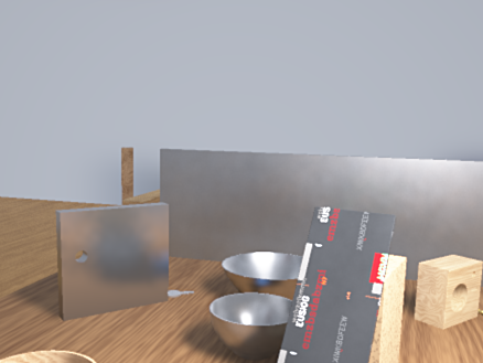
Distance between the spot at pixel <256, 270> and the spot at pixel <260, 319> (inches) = 8.3
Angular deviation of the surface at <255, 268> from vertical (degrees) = 35
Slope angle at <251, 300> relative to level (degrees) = 81
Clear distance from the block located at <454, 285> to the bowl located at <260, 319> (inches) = 8.4
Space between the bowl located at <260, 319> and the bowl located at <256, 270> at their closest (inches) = 2.6
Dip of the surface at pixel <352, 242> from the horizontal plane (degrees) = 59
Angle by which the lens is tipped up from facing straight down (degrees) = 83
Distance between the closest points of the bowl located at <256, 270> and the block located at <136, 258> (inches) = 3.3
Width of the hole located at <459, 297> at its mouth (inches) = 1.7
